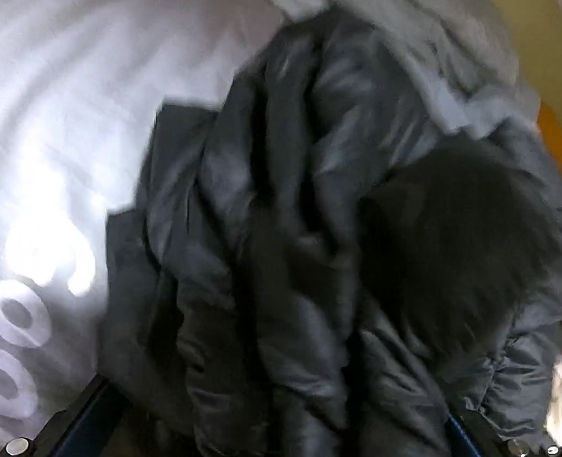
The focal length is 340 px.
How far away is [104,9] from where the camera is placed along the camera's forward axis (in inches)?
7.35

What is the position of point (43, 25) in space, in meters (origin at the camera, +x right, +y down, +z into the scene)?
(-0.145, -0.137, 0.147)

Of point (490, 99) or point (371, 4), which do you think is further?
point (490, 99)

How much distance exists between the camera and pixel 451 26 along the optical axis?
1.689 ft

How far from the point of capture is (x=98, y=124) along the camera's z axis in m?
0.146

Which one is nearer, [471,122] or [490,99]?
[471,122]

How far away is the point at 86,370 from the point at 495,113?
30.41 inches

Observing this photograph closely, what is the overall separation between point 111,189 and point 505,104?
0.758 meters

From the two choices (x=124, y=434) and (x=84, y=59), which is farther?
(x=84, y=59)

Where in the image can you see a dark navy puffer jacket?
[309, 267]

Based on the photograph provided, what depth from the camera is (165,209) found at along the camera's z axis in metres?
0.128

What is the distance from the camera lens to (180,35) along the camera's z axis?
0.226 m

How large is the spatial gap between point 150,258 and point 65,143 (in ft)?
0.234

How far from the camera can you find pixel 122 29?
18.7 cm

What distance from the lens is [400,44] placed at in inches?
18.61

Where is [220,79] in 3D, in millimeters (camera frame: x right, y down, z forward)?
(-42, -110, 228)

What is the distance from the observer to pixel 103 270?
119mm

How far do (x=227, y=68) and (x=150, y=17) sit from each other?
0.077 metres
